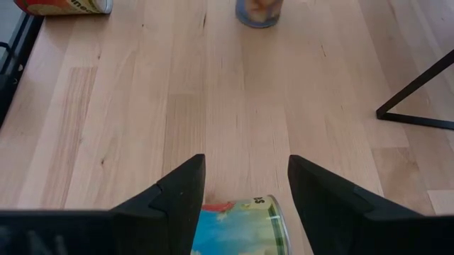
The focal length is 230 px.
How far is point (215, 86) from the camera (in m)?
0.289
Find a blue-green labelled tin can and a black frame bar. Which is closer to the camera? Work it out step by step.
Blue-green labelled tin can: at (257, 11), depth ≈ 31.4 cm
Black frame bar: at (393, 117), depth ≈ 27.5 cm
Comparison: 27.5 < 31.4
Closer to the camera: black frame bar
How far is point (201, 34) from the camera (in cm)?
32.3
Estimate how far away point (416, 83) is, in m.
0.220
